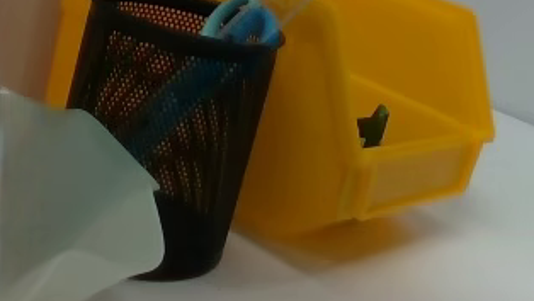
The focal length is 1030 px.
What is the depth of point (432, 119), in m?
0.574
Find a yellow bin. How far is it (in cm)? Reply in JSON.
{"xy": [374, 39], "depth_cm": 59.9}
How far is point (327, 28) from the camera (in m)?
0.458
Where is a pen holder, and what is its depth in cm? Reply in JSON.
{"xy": [176, 85], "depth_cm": 40.5}
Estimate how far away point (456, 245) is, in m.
0.569
